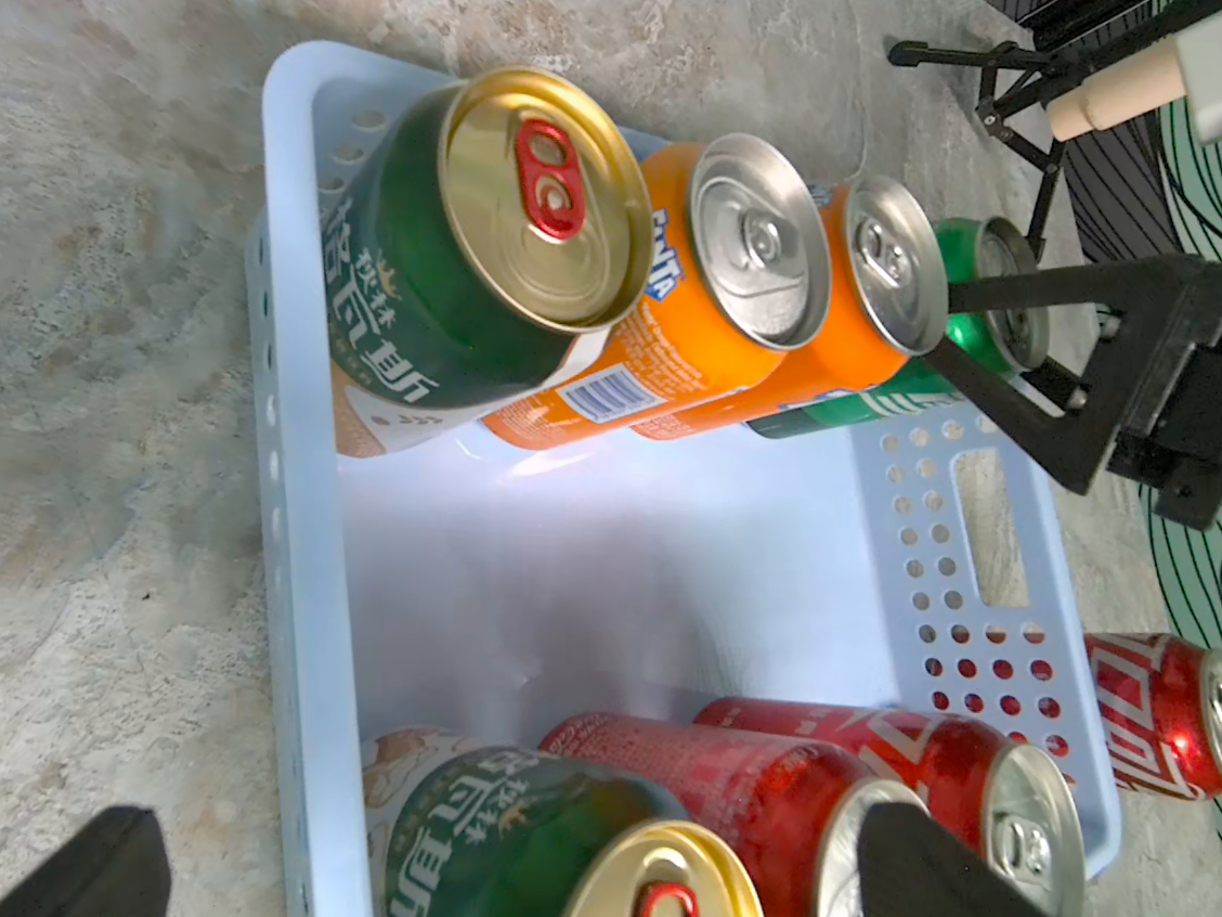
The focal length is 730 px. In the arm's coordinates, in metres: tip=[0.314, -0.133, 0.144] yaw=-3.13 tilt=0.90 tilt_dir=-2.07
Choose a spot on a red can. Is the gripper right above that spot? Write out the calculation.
Red can: at (1175, 701)
Going straight down, the gripper lands at: (357, 781)
Offset right in the picture ≈ 0.352 m
Offset up in the picture ≈ 0.003 m
Picture right, in the arm's axes = (cos(yaw), sin(yaw)) = (cos(-3.13), sin(-3.13)) = (-1.000, -0.012)
Picture up, in the arm's axes = (-sin(yaw), cos(yaw)) = (0.012, -1.000)
Move = offset right · picture right + offset up · picture up = 0.352 · (-1.000, -0.012) + 0.003 · (0.012, -1.000) = (-0.352, -0.007) m
Goal = tip + move = (0.314, -0.133) + (-0.352, -0.007) = (-0.038, -0.140) m
Length of the move = √((-0.352)² + (-0.007)²) = 0.352 m
Lined up (within 0.02 m)? 0.352 ≥ 0.02, so no
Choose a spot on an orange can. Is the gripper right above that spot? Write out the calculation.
Orange can: at (735, 299)
Going straight down, the gripper lands at: (357, 781)
Offset right in the picture ≈ 0.078 m
Offset up in the picture ≈ 0.101 m
Picture right, in the arm's axes = (cos(yaw), sin(yaw)) = (cos(-3.13), sin(-3.13)) = (-1.000, -0.012)
Picture up, in the arm's axes = (-sin(yaw), cos(yaw)) = (0.012, -1.000)
Move = offset right · picture right + offset up · picture up = 0.078 · (-1.000, -0.012) + 0.101 · (0.012, -1.000) = (-0.077, -0.102) m
Goal = tip + move = (0.314, -0.133) + (-0.077, -0.102) = (0.237, -0.235) m
Length of the move = √((-0.077)² + (-0.102)²) = 0.128 m
Lined up (within 0.02 m)? 0.128 ≥ 0.02, so no
